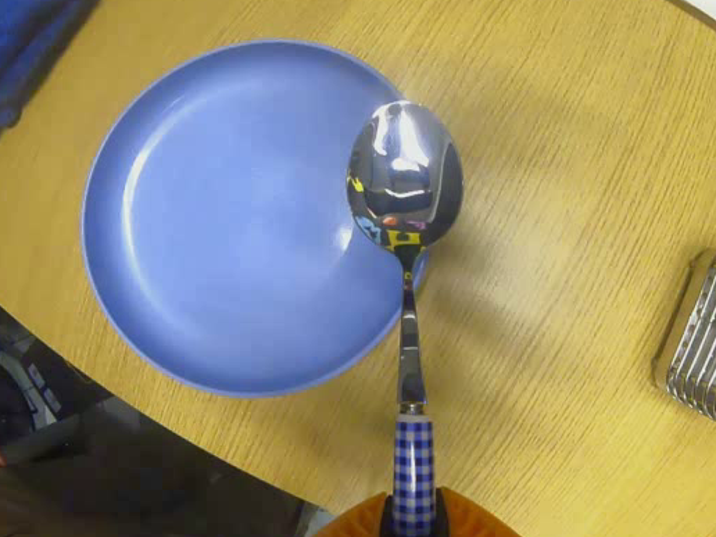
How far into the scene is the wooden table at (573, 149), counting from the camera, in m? 0.225
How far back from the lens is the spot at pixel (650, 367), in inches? 8.6
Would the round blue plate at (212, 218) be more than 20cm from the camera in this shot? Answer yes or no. yes
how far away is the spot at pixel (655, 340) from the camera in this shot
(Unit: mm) 218
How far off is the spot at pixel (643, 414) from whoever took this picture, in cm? 21.8
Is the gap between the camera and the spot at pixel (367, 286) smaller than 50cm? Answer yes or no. yes
